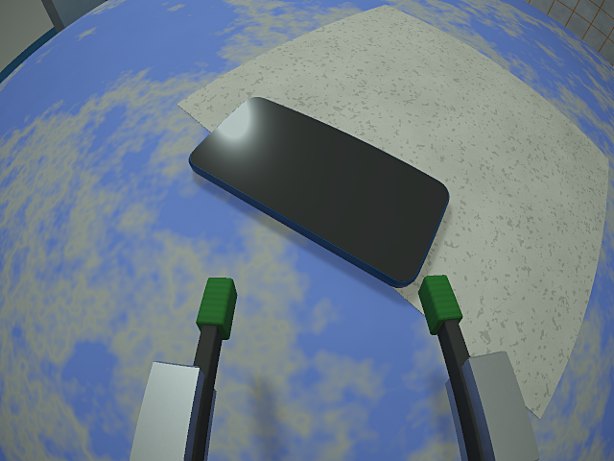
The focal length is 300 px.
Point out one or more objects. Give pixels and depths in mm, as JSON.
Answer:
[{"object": "phone", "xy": [326, 187], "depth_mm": 166}]

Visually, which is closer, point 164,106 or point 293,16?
point 164,106

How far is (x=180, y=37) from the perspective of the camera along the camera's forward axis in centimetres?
26.2

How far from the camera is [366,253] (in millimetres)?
150

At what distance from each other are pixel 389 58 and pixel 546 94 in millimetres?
207

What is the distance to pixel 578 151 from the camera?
0.21m

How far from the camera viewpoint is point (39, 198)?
17.4cm

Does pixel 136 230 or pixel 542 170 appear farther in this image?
pixel 542 170

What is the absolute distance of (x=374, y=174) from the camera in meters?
0.17

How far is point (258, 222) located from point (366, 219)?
0.06 m

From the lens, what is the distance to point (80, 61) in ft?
0.86

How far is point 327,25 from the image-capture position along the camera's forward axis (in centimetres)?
26.7

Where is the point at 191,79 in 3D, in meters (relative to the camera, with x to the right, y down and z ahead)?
(-0.103, -0.134, 0.225)

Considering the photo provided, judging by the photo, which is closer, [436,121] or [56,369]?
[56,369]

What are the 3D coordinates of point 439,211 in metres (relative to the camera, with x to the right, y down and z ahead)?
(0.078, -0.011, 0.161)

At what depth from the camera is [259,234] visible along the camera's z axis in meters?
0.16

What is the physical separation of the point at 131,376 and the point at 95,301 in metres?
0.05

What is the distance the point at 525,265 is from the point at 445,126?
11.9 cm
